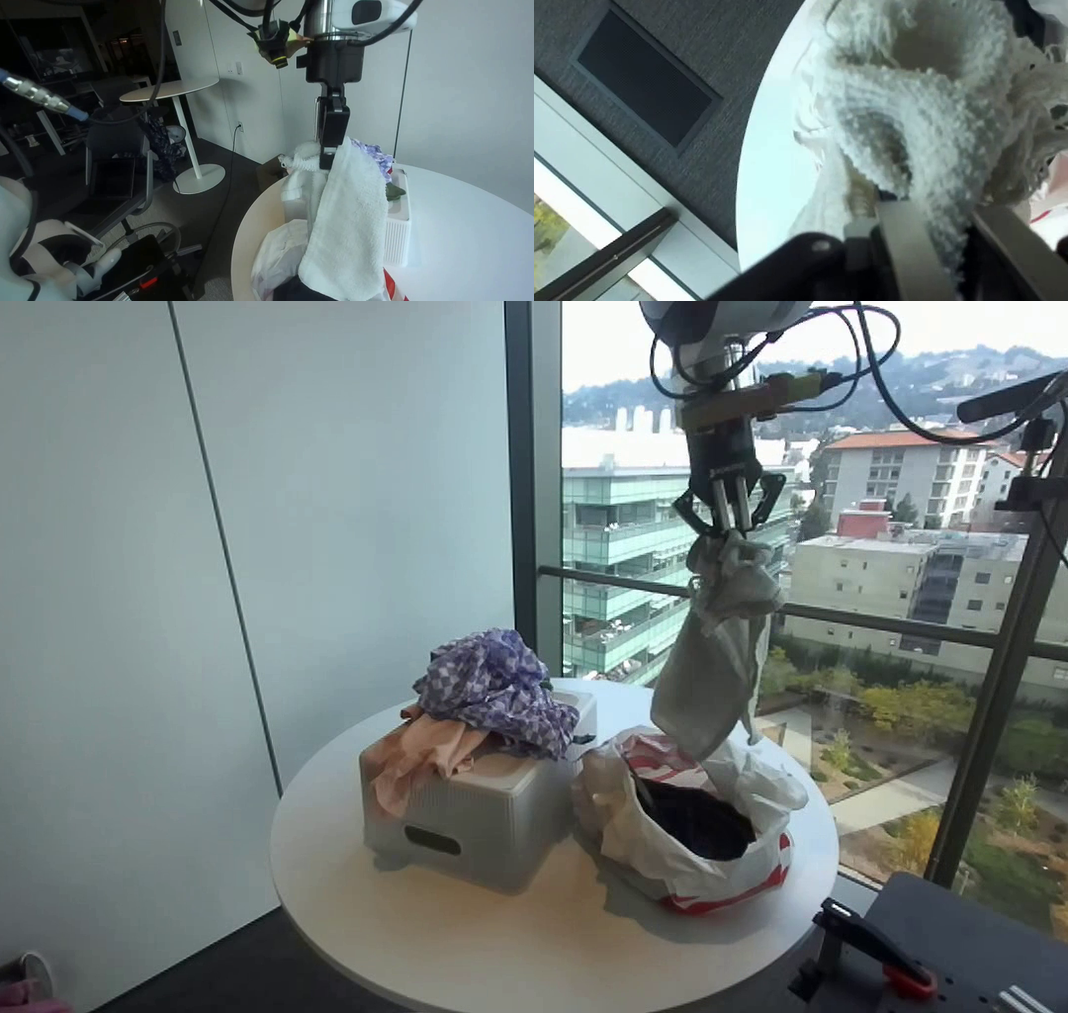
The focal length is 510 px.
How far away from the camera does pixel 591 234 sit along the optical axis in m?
1.708

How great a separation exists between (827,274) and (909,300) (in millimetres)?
27

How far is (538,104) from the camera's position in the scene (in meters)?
1.636

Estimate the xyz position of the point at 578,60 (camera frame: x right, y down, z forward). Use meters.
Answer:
(-0.670, -0.274, 1.576)

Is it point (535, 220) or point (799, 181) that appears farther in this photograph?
point (535, 220)

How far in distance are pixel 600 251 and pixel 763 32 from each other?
703 millimetres

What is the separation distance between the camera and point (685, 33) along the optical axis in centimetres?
146.6

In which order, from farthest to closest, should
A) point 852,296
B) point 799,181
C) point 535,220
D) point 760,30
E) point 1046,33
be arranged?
point 535,220, point 760,30, point 799,181, point 1046,33, point 852,296

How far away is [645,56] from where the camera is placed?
1.514 metres

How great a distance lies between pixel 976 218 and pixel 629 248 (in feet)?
4.375

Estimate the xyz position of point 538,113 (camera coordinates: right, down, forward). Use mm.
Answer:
(-822, -116, 1645)

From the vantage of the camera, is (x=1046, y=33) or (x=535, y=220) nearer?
(x=1046, y=33)

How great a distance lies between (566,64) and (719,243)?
0.718 metres

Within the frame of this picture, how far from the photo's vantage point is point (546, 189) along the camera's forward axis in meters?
1.708

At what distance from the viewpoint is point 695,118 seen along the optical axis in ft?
4.991

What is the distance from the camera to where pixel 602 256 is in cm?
127.3

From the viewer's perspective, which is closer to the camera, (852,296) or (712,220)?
(852,296)

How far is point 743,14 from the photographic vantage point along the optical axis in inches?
55.43

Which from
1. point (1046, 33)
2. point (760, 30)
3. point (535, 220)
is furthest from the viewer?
point (535, 220)

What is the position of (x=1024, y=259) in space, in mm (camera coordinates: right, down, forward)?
(48, 23, 107)

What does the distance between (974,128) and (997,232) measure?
0.028 m

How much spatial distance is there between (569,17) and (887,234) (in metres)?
1.647

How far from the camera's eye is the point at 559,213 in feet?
5.628
